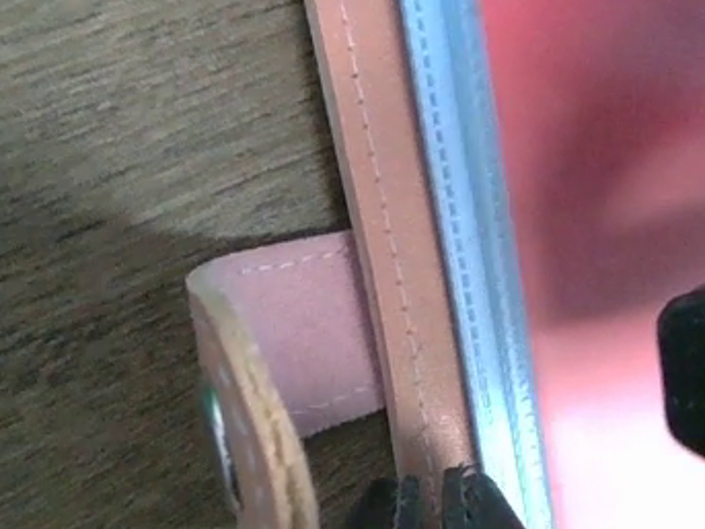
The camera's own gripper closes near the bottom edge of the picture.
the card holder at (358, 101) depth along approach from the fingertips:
1.5cm
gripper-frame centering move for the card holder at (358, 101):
left by 0.8cm and up by 4.7cm
